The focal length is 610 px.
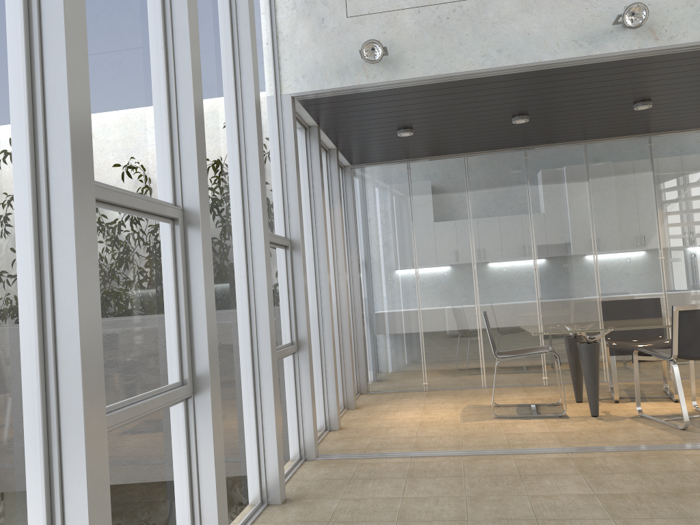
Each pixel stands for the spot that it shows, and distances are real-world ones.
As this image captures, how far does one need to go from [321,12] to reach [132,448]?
137 inches

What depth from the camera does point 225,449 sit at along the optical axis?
304 centimetres

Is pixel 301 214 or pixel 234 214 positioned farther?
pixel 301 214

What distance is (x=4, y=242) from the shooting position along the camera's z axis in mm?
1633

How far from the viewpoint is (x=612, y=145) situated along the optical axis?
6.77 meters

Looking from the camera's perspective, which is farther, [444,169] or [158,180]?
[444,169]

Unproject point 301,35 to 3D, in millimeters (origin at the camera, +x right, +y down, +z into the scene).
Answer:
(-365, -1699, 4530)

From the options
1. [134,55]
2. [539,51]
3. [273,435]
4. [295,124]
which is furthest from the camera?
[295,124]

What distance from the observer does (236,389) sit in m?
3.26

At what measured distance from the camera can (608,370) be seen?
614 centimetres

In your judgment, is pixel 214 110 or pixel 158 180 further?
pixel 214 110

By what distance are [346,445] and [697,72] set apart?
3979 mm

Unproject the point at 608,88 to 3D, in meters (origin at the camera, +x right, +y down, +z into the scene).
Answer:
(2.11, -1.42, 4.94)

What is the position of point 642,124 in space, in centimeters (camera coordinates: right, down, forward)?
(301, -141, 623)

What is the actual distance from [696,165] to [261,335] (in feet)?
18.0

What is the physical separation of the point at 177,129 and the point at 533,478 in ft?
9.24

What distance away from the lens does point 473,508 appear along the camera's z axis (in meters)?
3.21

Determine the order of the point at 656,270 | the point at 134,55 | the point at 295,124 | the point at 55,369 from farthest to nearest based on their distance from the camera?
the point at 656,270
the point at 295,124
the point at 134,55
the point at 55,369

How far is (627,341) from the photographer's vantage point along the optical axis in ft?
19.9

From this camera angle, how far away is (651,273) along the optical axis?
21.7 feet

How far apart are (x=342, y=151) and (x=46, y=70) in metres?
4.77

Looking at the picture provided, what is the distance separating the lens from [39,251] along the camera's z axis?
1762mm

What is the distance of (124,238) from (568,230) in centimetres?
564
